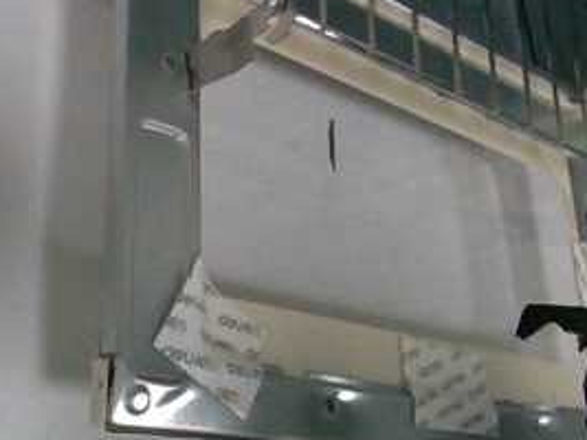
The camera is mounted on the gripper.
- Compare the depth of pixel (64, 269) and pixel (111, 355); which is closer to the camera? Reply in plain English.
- Of pixel (64, 269) and pixel (111, 355), nearest the camera position is pixel (111, 355).
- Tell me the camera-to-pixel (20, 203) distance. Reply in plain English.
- Pixel (20, 203) sits 26.2 centimetres from the camera.
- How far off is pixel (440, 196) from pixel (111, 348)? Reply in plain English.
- Pixel (111, 348) and pixel (440, 196) are 23.9 centimetres apart.
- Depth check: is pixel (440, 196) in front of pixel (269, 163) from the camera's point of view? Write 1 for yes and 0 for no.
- 0
